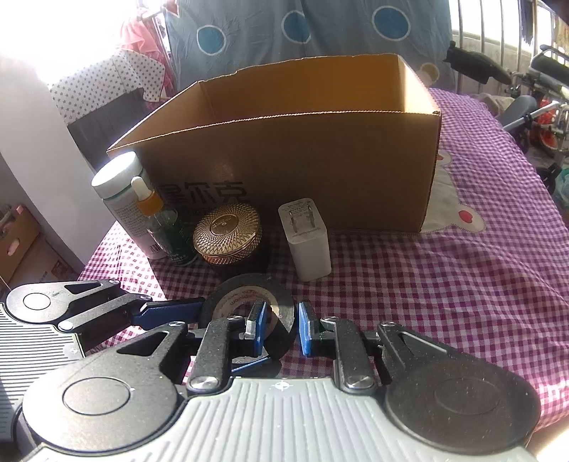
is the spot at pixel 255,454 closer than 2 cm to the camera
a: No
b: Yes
a

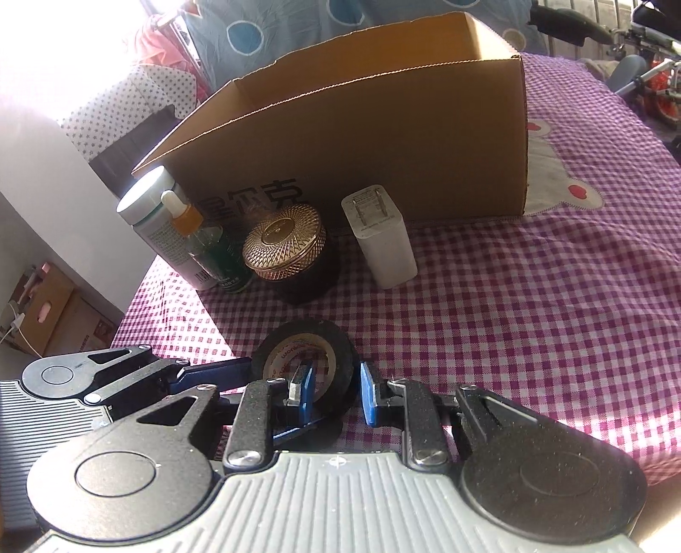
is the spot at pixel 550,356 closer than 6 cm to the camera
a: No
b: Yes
a

